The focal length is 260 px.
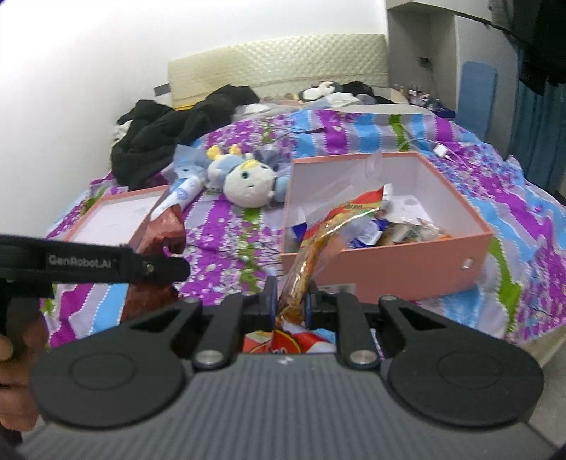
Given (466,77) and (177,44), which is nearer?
(466,77)

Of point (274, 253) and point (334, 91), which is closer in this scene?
point (274, 253)

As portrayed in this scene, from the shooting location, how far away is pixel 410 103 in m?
1.806

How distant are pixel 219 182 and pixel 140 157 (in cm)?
43.9

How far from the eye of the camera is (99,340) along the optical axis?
5.3cm

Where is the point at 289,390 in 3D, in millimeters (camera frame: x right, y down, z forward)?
(0, 35, 45)

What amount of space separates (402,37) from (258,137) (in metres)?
1.831

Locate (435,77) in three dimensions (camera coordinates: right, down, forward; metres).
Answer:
(1.259, -1.198, 1.722)

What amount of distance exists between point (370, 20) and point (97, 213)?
7.568 ft

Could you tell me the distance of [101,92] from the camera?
5.013 feet

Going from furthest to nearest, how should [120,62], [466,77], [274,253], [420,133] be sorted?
1. [120,62]
2. [466,77]
3. [420,133]
4. [274,253]

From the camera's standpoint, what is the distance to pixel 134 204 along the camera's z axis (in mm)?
764

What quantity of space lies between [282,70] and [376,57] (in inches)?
30.79

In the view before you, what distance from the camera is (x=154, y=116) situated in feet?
3.708

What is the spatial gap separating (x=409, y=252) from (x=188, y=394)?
1.035 ft

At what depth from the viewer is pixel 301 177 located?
61.6 centimetres

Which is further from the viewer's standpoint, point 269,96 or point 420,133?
point 269,96

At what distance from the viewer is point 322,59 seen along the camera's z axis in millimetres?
1795

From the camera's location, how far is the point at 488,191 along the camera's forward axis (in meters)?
0.571

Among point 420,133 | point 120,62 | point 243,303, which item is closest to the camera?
point 243,303

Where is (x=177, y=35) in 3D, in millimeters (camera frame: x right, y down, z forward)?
(-938, -1578, 1697)

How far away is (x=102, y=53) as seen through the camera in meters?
1.428

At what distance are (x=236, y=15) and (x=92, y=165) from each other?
1636 mm
